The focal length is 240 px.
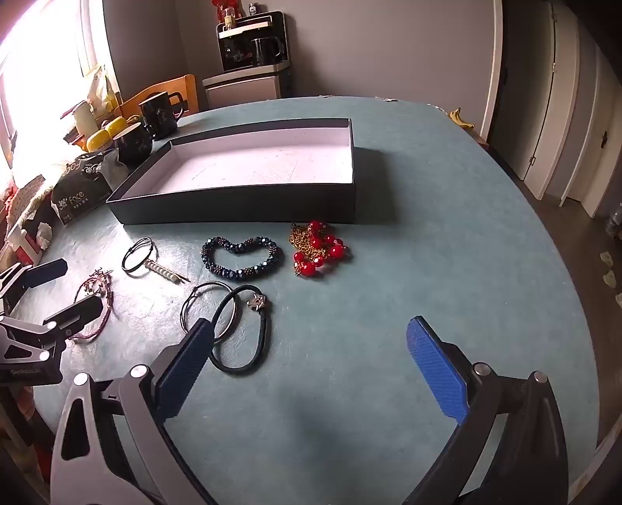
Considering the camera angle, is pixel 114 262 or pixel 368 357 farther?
pixel 114 262

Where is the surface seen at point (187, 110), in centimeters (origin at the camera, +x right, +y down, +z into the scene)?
(-43.7, -52.7, 67.2)

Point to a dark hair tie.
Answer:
(244, 330)

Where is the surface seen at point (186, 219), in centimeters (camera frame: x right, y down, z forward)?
(-12.7, -3.7, 22.7)

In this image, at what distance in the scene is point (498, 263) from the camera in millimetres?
164

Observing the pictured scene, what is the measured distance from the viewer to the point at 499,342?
12.1 cm

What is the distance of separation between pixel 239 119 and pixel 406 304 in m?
0.500

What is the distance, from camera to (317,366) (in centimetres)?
13.2

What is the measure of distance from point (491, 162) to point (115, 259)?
0.548 m

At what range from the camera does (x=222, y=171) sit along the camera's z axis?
28.9cm

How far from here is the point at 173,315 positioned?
160 millimetres

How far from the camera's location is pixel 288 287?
170mm

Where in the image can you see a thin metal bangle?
(210,310)

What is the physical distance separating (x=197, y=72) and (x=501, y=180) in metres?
1.737

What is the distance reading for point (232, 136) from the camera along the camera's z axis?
1.037ft

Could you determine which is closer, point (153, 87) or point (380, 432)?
point (380, 432)

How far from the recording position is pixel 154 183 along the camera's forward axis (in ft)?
0.991

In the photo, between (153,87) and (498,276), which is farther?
(153,87)

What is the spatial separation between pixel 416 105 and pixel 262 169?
0.483 m
